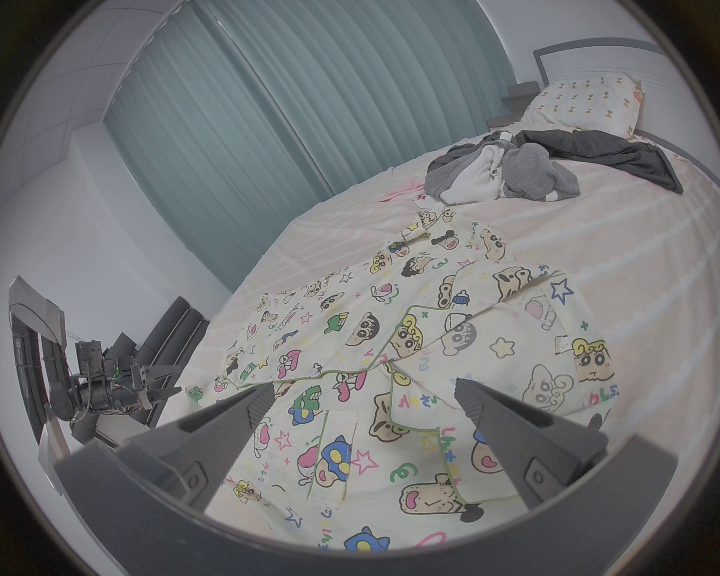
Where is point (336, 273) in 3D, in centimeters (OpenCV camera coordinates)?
(-4.6, -3.0, 39.3)

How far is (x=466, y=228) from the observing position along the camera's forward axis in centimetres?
27.4

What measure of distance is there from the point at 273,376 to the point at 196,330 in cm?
201.5

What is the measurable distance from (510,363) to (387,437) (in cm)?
12.4

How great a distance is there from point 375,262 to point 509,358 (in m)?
0.261

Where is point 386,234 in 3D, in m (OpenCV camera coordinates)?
(0.060, -0.122, 0.424)

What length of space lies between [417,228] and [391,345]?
0.211 meters

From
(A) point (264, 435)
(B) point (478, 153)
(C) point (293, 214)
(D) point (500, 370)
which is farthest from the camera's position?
(C) point (293, 214)

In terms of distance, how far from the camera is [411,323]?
215 mm

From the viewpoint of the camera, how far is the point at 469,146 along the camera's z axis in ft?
1.355

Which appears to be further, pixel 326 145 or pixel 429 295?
pixel 326 145

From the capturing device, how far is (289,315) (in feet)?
1.252

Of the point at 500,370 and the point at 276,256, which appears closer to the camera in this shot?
the point at 500,370

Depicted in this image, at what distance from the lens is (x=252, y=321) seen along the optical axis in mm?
457

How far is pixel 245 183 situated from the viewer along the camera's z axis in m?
1.344

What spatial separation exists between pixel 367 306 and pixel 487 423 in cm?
21.9

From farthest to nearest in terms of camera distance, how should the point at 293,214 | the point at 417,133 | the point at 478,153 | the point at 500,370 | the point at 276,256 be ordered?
the point at 293,214, the point at 417,133, the point at 276,256, the point at 478,153, the point at 500,370

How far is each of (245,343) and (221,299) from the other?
6.684 ft

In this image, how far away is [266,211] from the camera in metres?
1.519

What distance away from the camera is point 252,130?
42.06 inches

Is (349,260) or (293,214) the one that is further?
(293,214)

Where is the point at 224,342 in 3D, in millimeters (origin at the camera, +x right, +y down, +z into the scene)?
(-380, 152, 469)

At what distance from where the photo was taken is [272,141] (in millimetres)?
1148
